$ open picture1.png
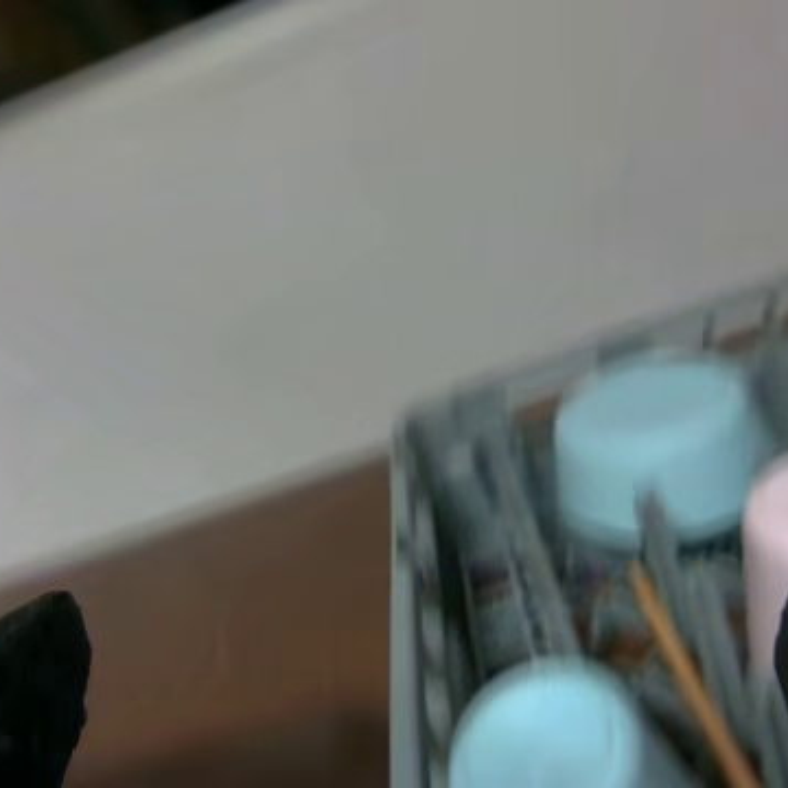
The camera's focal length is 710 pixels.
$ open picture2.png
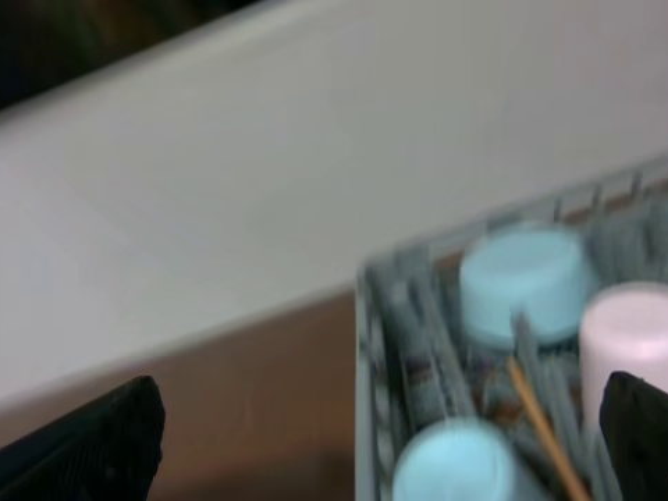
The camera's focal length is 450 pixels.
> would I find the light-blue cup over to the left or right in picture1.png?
right
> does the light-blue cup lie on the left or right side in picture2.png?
right
